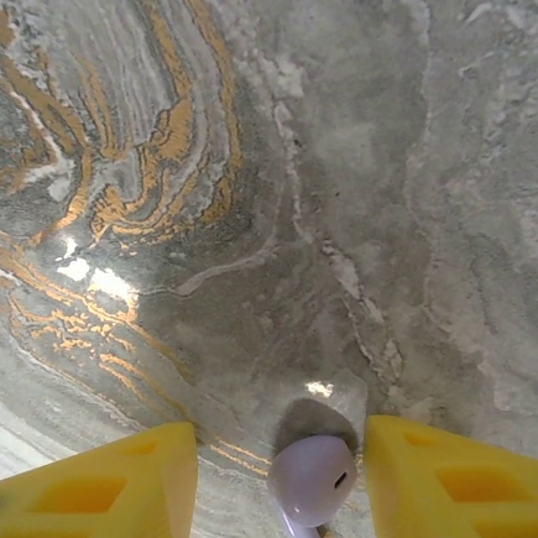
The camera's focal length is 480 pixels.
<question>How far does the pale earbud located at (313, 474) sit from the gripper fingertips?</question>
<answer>0.3 inches</answer>
